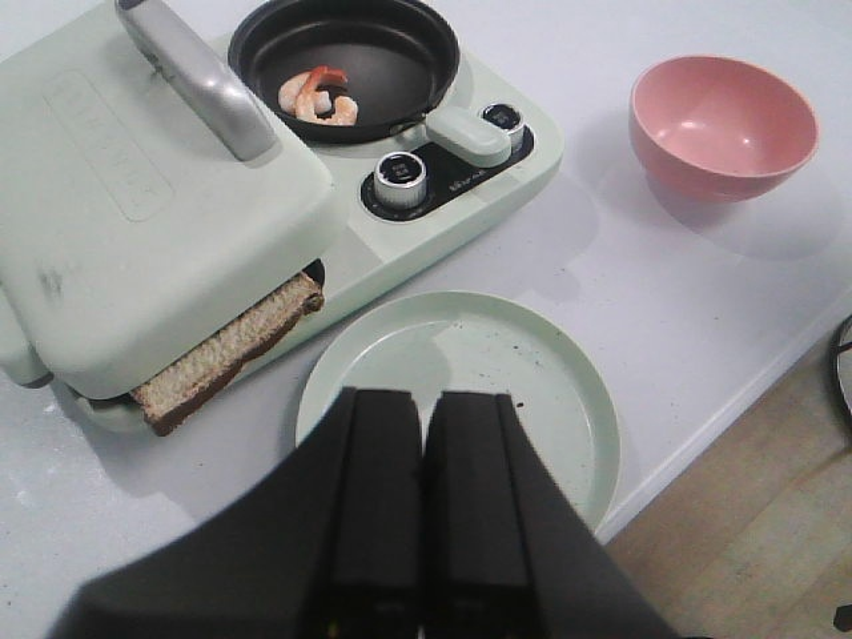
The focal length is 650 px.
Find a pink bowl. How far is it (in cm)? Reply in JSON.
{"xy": [723, 129], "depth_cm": 54.1}
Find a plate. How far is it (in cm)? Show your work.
Pixel: (424, 345)
Endpoints: (329, 348), (617, 433)
Apparent size = sqrt((617 - 329)**2 + (433 - 348)**2) = 300 px
Actual size ~ 18.1 cm
Depth = focal length * actual size / apparent size = 650 * 18.1 / 300 = 39.2 cm
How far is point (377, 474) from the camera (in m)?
0.09
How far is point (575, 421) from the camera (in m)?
0.41
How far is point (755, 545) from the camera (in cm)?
110.9
